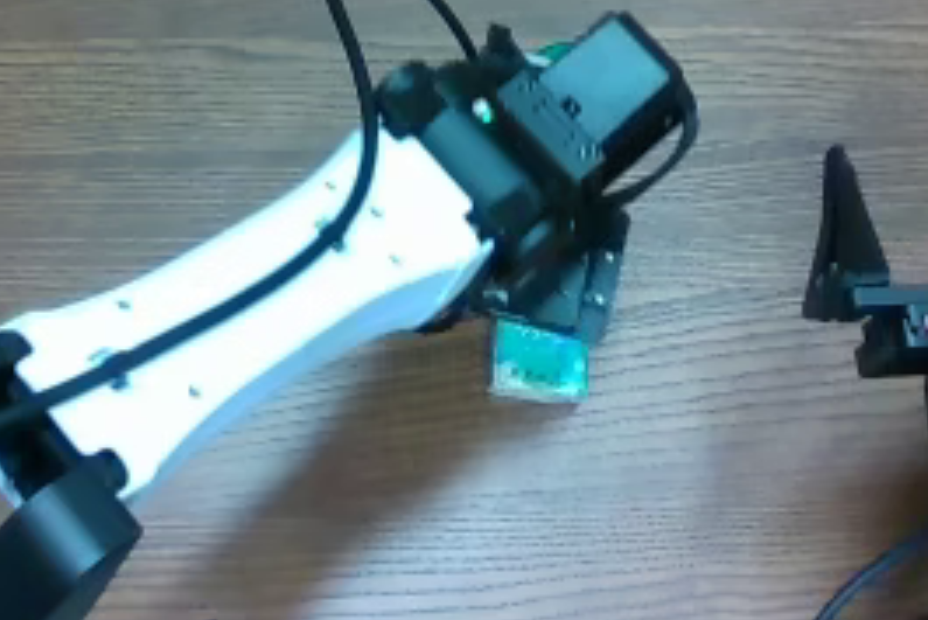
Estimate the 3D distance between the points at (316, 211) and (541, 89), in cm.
15.0
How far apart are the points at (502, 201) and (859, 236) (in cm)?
23.0
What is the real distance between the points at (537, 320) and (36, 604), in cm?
36.3
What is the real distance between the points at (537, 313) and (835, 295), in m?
0.133
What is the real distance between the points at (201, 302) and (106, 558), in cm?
9.0
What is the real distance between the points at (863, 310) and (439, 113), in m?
0.254
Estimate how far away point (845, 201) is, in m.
0.724
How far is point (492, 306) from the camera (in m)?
0.744
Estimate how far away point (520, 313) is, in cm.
74.2
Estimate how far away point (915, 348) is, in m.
0.695
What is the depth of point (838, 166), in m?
0.740
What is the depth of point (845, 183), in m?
0.731
